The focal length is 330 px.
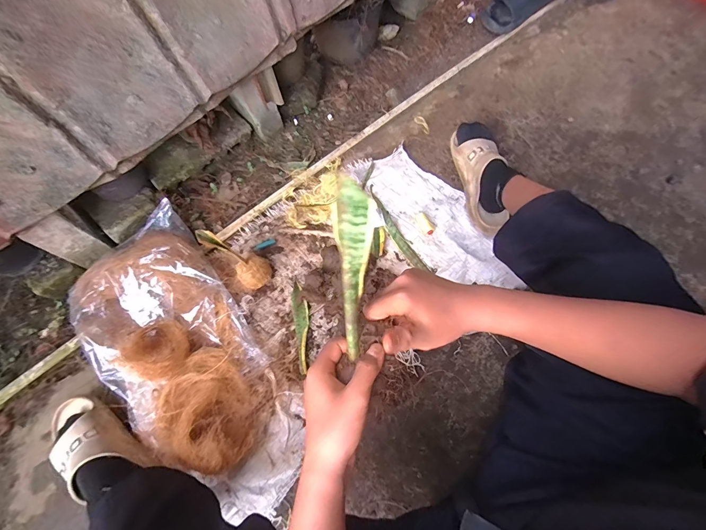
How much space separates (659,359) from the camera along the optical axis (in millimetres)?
302

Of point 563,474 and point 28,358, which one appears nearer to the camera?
point 563,474

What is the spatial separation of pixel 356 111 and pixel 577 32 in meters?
0.76

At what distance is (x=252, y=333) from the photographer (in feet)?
2.38

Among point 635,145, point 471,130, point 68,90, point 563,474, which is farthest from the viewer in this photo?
point 635,145

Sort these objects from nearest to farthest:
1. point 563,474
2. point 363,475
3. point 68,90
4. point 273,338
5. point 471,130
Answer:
1. point 563,474
2. point 68,90
3. point 363,475
4. point 273,338
5. point 471,130

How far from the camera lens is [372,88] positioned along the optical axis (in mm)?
969

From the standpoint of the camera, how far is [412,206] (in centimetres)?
83.5

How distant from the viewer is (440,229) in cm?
80.1

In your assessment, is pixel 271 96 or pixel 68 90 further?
pixel 271 96

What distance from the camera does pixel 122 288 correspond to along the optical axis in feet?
2.25

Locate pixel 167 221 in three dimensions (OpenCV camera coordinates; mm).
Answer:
(-435, -101, 764)

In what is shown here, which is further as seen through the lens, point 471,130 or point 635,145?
point 635,145

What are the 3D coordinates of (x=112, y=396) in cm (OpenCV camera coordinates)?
(-50.8, 27.8, 69.0)

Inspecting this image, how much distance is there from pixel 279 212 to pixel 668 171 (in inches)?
40.71

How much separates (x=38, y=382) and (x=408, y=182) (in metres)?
0.98

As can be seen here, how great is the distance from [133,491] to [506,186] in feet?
2.72

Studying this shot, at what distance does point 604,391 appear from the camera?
373 mm

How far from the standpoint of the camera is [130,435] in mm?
650

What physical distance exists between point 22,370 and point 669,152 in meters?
1.69

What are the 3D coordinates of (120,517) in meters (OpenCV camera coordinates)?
(-0.292, 0.316, 0.409)

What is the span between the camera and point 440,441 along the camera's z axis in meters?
0.64

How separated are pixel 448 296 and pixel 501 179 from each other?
0.51 meters
